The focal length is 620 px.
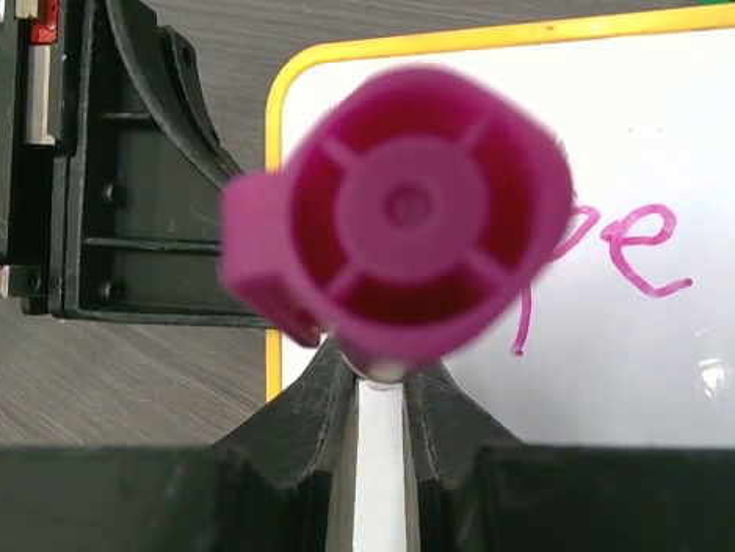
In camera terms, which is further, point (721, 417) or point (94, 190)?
point (94, 190)

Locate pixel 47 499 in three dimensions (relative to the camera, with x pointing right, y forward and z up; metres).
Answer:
(-0.017, 0.033, -0.012)

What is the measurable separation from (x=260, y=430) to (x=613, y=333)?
107 millimetres

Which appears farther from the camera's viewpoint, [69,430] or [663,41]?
[69,430]

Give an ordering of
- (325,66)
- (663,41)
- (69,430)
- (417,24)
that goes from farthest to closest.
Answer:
(417,24) > (69,430) > (325,66) > (663,41)

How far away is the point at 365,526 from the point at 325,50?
14.6 cm

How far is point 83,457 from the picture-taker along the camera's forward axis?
3.5 cm

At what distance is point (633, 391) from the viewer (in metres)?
0.16

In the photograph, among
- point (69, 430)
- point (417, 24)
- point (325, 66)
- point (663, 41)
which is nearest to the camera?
point (663, 41)

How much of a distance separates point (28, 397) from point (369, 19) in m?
0.30

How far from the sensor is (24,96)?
179mm

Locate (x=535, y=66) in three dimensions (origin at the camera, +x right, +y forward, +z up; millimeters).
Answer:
(44, 158, 55)

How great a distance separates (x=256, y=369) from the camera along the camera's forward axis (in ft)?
0.99

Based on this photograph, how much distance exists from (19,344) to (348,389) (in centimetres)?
32.5

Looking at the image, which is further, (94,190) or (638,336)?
(94,190)

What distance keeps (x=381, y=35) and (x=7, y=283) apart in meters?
0.29

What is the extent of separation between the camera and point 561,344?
0.16 m

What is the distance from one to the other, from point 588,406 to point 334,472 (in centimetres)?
11.1

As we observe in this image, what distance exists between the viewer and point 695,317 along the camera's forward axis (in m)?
0.15

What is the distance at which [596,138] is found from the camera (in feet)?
0.51

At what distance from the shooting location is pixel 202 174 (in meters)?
0.19

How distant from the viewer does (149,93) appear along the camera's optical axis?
0.18 m

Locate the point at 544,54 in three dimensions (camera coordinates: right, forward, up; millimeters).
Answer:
(46, 157, 57)
